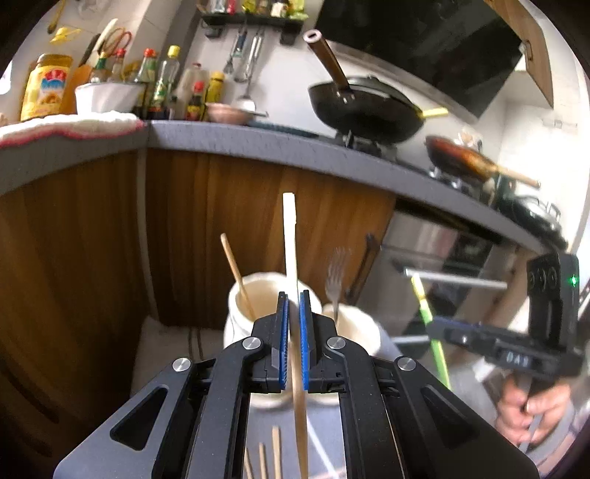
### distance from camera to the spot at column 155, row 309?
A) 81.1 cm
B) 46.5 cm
B)

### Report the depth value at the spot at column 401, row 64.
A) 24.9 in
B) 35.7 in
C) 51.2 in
A)

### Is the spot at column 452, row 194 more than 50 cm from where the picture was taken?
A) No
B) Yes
A)

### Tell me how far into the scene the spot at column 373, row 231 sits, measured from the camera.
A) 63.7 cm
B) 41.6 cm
B)

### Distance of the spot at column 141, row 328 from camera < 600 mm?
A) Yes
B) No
A)

